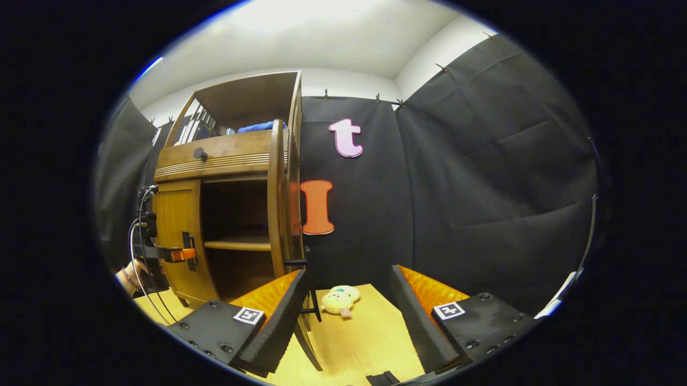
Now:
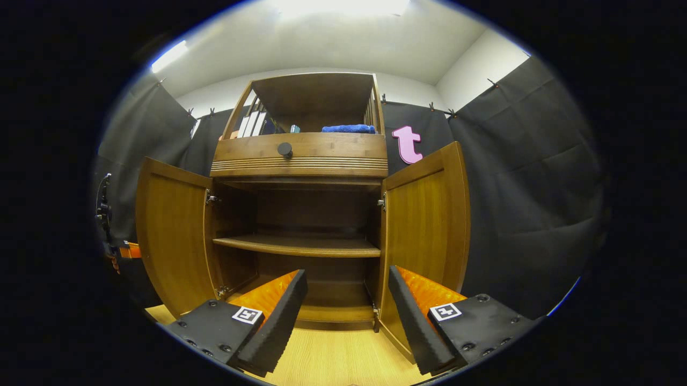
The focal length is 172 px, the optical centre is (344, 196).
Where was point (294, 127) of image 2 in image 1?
[229, 130]
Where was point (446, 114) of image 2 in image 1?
[394, 105]
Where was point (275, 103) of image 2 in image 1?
[219, 108]
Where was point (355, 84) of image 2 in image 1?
[280, 83]
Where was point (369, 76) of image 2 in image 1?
[294, 74]
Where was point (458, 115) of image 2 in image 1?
[406, 104]
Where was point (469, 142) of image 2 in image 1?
[416, 130]
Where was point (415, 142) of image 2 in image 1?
[354, 135]
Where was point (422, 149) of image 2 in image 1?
[362, 141]
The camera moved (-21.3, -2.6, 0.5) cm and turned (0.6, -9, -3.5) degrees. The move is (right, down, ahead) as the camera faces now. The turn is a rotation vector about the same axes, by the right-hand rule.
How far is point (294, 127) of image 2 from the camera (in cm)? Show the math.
Same point in image 1: (229, 130)
Lens distortion: too large to triangulate
Depth ≈ 79.0 cm
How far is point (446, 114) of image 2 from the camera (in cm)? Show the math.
Same point in image 1: (394, 105)
Lens distortion: too large to triangulate
Depth ≈ 113.8 cm
